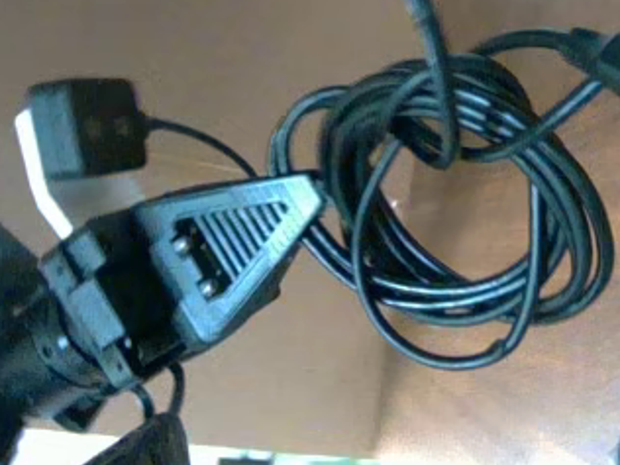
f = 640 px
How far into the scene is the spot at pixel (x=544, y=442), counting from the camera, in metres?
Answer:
0.466 m.
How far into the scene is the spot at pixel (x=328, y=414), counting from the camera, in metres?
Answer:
0.993 m.
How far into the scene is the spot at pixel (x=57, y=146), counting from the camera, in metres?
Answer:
0.294 m.
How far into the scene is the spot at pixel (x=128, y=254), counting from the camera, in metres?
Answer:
0.285 m.
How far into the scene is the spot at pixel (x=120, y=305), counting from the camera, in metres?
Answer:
0.280 m.
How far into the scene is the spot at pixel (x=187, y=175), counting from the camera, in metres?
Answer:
0.984 m.
